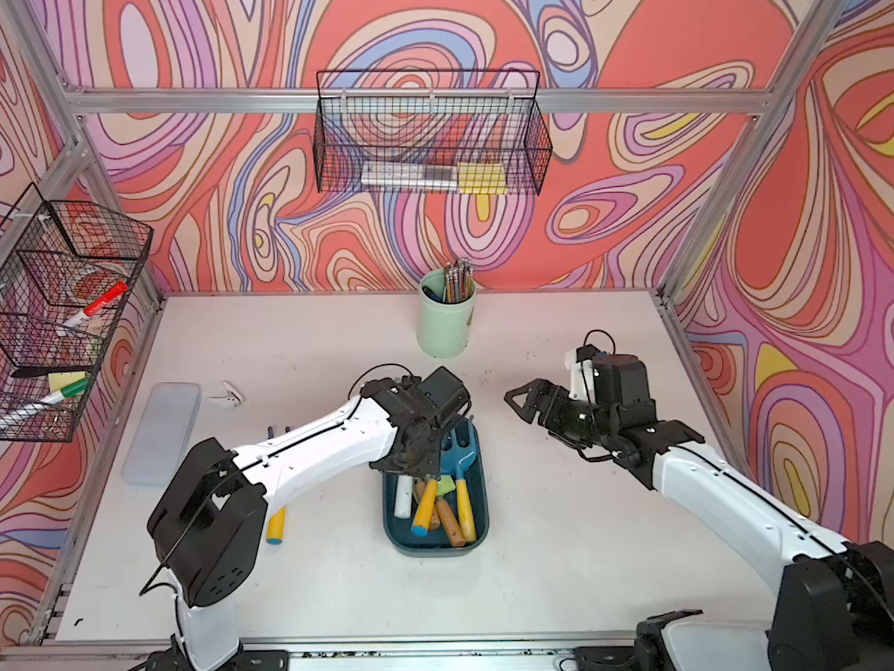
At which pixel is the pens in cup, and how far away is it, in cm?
(457, 282), 102.9 cm
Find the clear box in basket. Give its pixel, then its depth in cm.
(394, 177), 83.8 cm
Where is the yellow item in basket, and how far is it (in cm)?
(490, 173), 92.6 cm
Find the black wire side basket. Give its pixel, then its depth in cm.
(12, 355), 75.3 cm
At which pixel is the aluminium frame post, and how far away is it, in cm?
(729, 193), 104.9 cm
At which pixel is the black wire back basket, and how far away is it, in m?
(434, 131), 0.989 m
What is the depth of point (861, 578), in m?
0.456
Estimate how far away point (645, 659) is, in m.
0.668
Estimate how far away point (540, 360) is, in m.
1.118
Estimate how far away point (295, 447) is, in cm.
52.3
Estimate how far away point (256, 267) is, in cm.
121.9
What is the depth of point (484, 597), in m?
0.826
